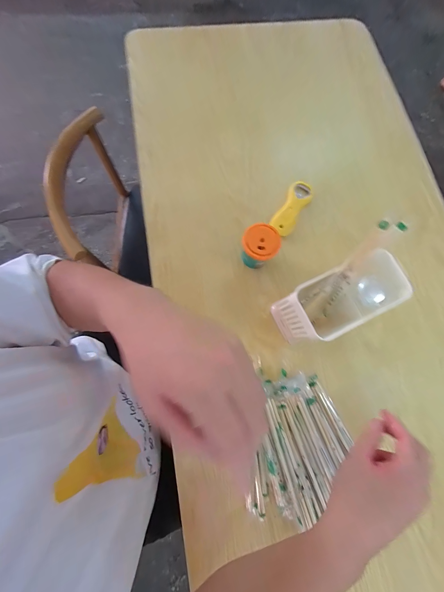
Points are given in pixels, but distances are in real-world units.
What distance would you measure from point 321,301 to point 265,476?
0.278 meters

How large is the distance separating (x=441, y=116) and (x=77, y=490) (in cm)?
217.5

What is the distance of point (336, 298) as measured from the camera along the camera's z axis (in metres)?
0.350

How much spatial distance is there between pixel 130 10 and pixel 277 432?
224.7 cm

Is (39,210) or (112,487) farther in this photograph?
(39,210)

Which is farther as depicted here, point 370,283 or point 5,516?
point 370,283

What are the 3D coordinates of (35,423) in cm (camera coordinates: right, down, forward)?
(-16.4, 11.2, 21.6)

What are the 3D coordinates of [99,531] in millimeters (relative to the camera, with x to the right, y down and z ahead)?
(-116, 225, 235)

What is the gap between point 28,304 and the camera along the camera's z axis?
27.2 cm

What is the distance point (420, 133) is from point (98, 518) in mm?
2044

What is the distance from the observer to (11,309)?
25.6 centimetres

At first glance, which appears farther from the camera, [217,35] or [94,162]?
[94,162]

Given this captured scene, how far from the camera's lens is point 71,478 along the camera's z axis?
230mm

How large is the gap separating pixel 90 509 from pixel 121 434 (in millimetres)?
102

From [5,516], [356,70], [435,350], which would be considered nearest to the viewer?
[5,516]

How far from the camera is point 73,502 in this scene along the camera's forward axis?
0.221 m

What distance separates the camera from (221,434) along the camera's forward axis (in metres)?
0.168

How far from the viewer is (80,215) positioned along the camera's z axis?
48.37 inches

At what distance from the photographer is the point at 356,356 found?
0.476 m

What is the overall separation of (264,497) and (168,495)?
0.761 ft

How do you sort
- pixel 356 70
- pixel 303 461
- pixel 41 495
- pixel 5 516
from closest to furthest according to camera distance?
pixel 5 516
pixel 41 495
pixel 303 461
pixel 356 70

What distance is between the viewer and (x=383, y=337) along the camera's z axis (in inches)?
18.87

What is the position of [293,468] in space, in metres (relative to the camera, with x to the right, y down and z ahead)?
(0.106, 0.256, 0.365)
